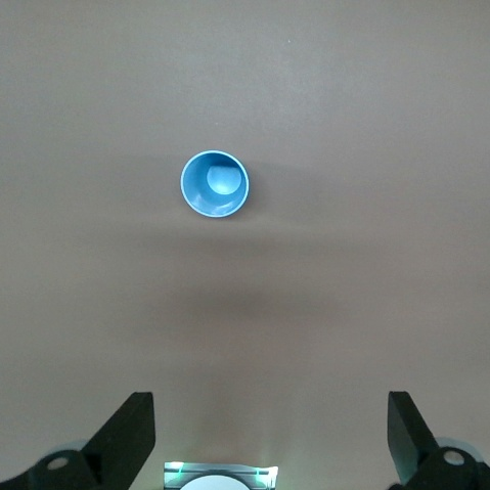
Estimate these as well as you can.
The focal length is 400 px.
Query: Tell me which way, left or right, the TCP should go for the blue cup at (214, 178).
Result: From what I can see, left.
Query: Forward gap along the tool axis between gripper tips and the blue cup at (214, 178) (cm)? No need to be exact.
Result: 41 cm in the pointing direction.
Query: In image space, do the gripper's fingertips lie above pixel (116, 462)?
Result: Yes.
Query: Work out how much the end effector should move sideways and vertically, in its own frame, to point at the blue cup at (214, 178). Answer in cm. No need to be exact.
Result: It's 11 cm left and 13 cm up.
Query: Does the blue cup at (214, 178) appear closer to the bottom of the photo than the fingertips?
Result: No.
